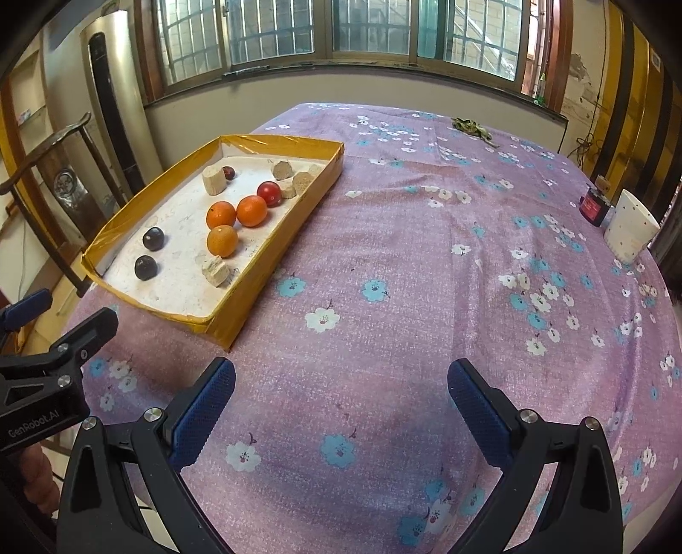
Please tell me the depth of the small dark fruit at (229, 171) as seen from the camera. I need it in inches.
About 13.0 inches.
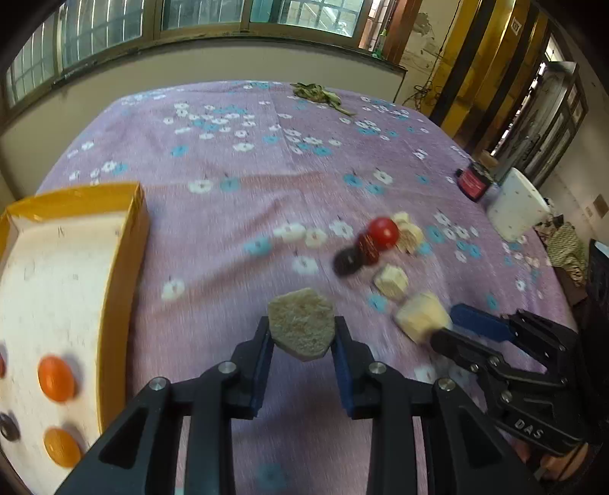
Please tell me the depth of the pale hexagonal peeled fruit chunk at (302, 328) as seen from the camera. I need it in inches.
About 3.9 inches.
